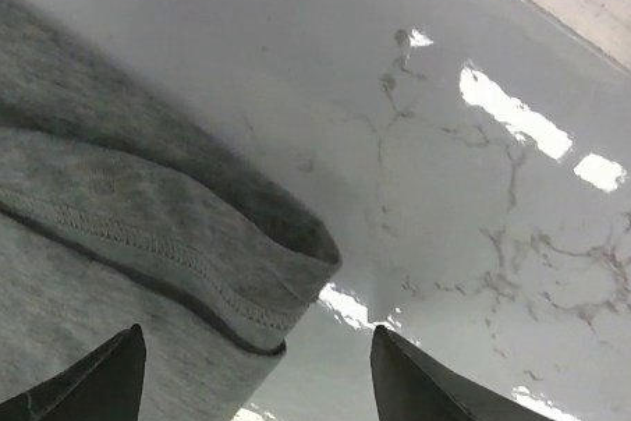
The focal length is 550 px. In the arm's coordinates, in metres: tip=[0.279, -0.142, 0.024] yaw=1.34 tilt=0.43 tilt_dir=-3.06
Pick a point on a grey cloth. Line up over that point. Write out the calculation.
Grey cloth: pixel (22, 207)
Spot straight below the gripper: (257, 341)
Gap right in the image: about -0.066 m
Gap up in the image: about 0.035 m
Image right, in the arm's axes = (cos(yaw), sin(yaw)) = (cos(1.34), sin(1.34)) = (0.229, 0.973)
Image up, in the arm's axes = (-sin(yaw), cos(yaw)) = (-0.973, 0.229)
Move = gap right * image right + gap up * image up = -0.066 * (0.229, 0.973) + 0.035 * (-0.973, 0.229) = (-0.049, -0.056) m
New position = tip + move = (0.279, -0.142) + (-0.049, -0.056) = (0.230, -0.198) m
Length of the move = sqrt((-0.049)^2 + (-0.056)^2) = 0.074 m
Lined up to begin with (within 0.02 m)? 0.074 >= 0.02, so no
